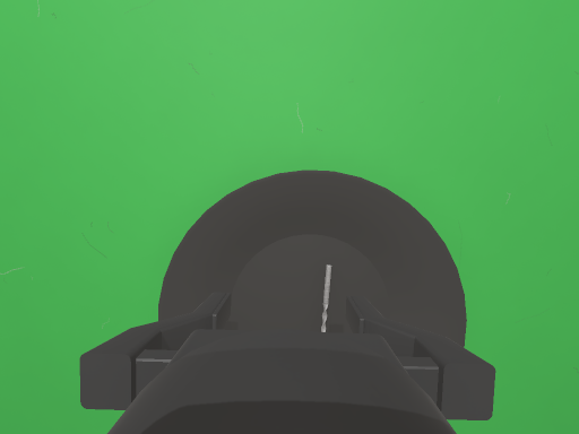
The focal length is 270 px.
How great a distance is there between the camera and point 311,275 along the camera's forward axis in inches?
7.90

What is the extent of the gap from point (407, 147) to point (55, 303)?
0.297 meters

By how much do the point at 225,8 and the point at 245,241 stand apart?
0.170m

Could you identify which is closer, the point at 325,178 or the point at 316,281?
the point at 325,178

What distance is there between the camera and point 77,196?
0.203 metres

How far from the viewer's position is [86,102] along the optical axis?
0.199 m

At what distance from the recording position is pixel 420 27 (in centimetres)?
19.3

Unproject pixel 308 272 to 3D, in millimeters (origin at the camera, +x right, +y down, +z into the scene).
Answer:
(14, 42, 201)

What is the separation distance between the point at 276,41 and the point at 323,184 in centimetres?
11.3

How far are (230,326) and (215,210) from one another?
0.091 meters

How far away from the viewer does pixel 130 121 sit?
199 millimetres

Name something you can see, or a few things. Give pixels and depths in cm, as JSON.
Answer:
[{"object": "plate", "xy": [295, 246], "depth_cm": 19.9}]

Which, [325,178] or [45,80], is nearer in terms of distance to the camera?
[325,178]

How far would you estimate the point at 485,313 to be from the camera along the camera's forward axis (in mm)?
205

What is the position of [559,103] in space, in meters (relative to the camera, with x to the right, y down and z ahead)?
(0.198, -0.083, 0.195)

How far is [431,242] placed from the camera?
18.1 cm

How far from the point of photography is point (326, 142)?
0.199 meters
